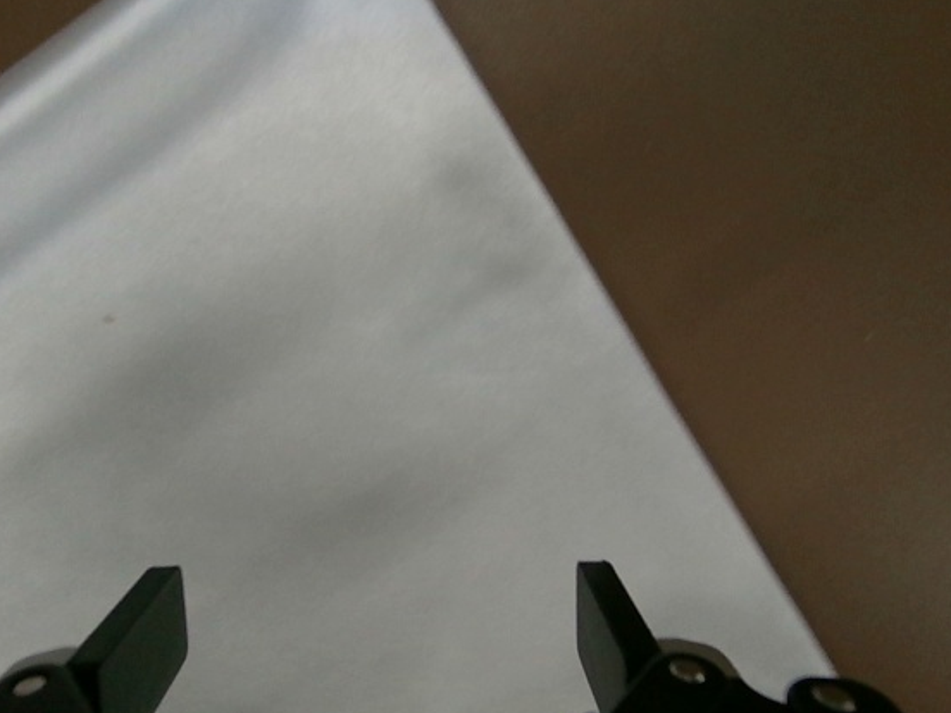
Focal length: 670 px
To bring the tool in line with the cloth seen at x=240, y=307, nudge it left.
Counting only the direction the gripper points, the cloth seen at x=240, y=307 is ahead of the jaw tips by 7.6 cm.
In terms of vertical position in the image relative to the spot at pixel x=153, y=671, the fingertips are further up.
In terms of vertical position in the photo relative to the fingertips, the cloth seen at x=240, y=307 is further up.
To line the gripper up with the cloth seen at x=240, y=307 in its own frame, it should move 5.3 cm to the left and 5.9 cm up.
